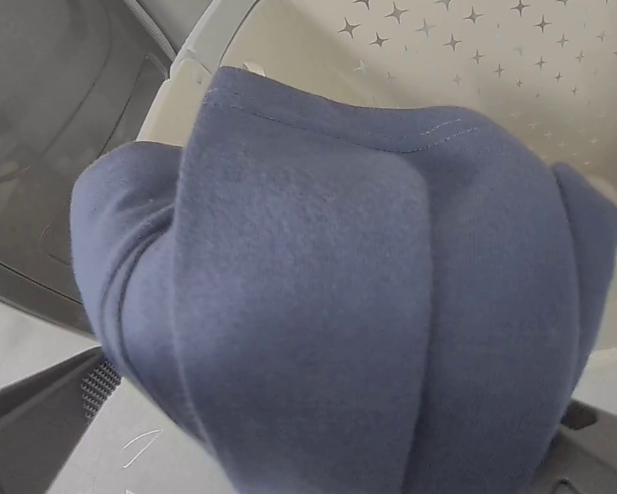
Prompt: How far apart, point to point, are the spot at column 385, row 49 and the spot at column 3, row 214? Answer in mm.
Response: approximately 355 mm

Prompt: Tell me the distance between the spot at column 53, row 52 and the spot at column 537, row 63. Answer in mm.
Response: approximately 466 mm

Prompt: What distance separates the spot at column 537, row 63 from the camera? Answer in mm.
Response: approximately 238 mm

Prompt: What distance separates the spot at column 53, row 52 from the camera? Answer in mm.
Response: approximately 236 mm

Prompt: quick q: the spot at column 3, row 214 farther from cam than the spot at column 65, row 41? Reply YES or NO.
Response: NO

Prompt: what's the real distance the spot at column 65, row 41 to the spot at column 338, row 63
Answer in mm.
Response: approximately 287 mm

